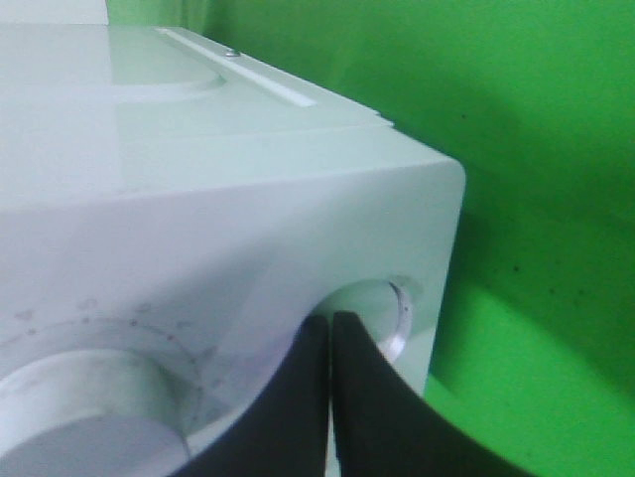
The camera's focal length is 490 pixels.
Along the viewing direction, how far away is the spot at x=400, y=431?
Close to 7.2 centimetres.
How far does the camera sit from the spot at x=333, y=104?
15.8 centimetres or so.
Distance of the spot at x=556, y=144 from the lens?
Somewhere near 11.5 centimetres.
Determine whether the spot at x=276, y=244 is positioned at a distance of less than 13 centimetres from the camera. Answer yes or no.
Yes.
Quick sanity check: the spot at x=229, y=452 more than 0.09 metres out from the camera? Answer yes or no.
No.
